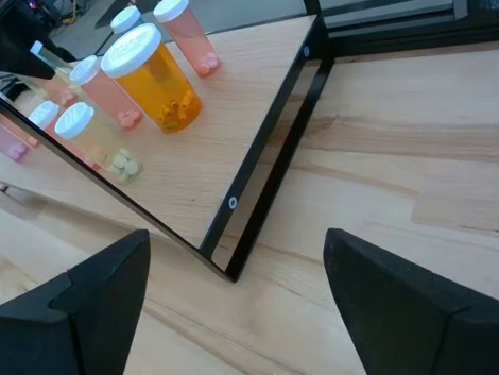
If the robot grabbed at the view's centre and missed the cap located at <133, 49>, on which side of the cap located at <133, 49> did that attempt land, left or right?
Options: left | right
right
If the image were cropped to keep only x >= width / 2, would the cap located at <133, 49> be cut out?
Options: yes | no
yes
